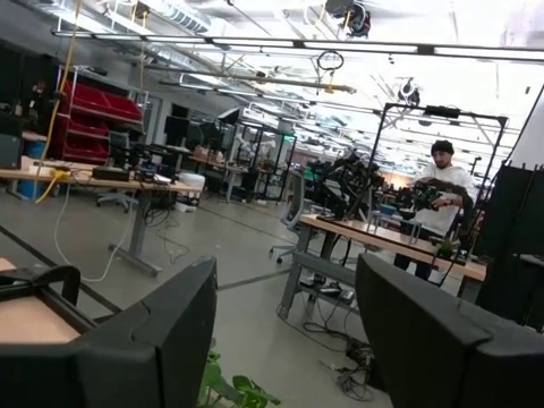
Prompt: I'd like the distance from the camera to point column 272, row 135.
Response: 5.54 m.

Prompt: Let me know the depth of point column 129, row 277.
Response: 2.84 m.

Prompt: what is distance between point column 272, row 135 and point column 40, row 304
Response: 5.08 m.

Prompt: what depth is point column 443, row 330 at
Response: 0.07 m.

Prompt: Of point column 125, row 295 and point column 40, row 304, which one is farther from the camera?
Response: Point column 125, row 295.

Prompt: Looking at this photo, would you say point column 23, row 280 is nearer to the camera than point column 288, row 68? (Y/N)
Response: Y.

